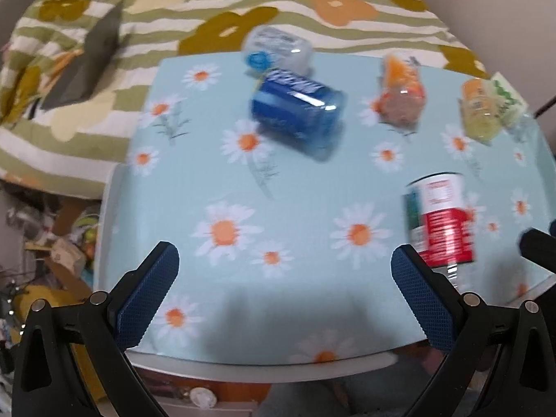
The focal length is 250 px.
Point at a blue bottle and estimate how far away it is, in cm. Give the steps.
Pixel: (289, 103)
Edges: (254, 93), (336, 127)
Size in the image = √((336 − 254)² + (127 − 93)²) = 89 px
True size ≈ 8.9 cm
Distance from the camera = focal length × true size / size in the image = 250 × 8.9 / 89 = 25.0 cm
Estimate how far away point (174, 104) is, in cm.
29.7
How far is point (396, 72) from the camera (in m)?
0.27
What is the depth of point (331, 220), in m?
0.25
